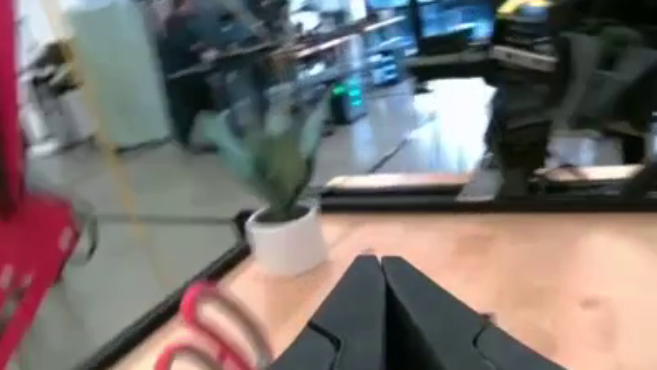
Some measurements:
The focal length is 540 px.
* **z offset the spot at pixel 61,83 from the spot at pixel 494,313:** 445.8 cm
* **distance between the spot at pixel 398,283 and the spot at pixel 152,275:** 297.6 cm
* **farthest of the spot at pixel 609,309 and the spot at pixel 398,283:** the spot at pixel 609,309
